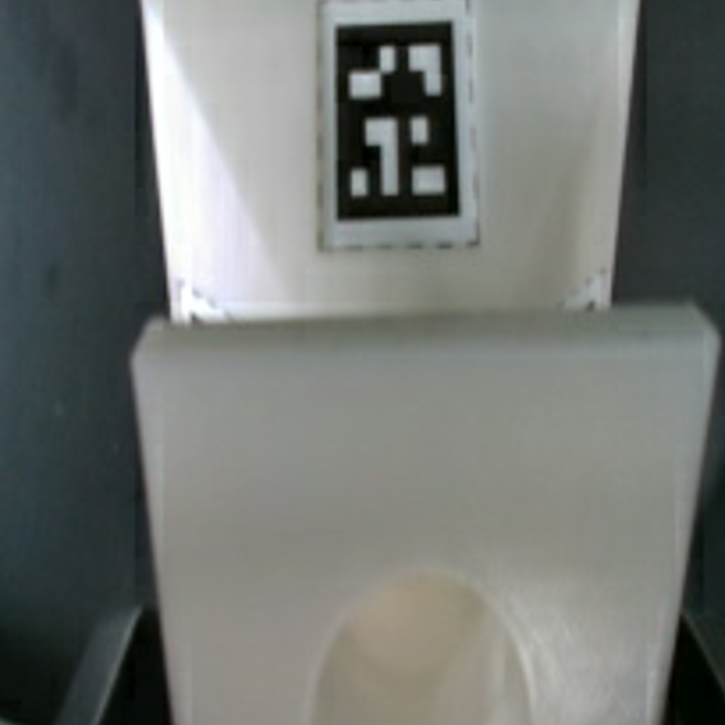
Q1. Could you estimate how far the spot at pixel x=44, y=488 is from the camera?
A1. 128 millimeters

Q2. Where along the depth axis is the spot at pixel x=143, y=268, counting from the camera?
A2. 117 millimeters

Q3. Give me the range from the camera to the spot at pixel x=694, y=58.
A3. 109 millimeters

